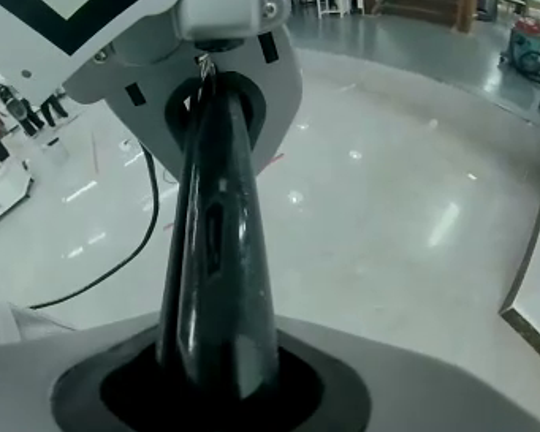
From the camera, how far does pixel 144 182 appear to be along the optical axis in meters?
1.64

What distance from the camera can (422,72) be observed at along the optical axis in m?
1.53

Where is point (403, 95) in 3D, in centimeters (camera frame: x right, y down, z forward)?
(108.5, -91.0, 170.1)

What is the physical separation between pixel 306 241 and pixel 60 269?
1.58 meters

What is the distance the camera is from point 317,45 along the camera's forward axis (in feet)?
7.08

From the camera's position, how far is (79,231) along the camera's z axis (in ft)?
4.66

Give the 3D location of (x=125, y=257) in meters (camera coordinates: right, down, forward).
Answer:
(-0.832, 0.261, 1.242)

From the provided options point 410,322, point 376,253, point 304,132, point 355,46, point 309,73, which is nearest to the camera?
point 410,322

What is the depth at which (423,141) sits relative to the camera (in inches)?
58.52

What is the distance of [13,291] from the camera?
113.4cm

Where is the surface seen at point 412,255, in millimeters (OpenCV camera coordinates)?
(656, 187, 1065)

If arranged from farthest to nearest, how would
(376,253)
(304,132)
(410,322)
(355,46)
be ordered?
1. (355,46)
2. (304,132)
3. (376,253)
4. (410,322)

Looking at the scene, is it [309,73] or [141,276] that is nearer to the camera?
[141,276]

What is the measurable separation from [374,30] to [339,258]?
2.73 m

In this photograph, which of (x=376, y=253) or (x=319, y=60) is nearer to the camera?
(x=376, y=253)

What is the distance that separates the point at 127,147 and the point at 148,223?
1158 mm

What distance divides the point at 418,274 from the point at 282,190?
814 mm

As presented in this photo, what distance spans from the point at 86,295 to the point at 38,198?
64.99 inches

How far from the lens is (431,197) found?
1231 mm

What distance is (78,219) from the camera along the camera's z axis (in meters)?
1.51

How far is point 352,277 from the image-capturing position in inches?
41.38

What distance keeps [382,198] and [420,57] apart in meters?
1.47

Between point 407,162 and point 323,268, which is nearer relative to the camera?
point 323,268
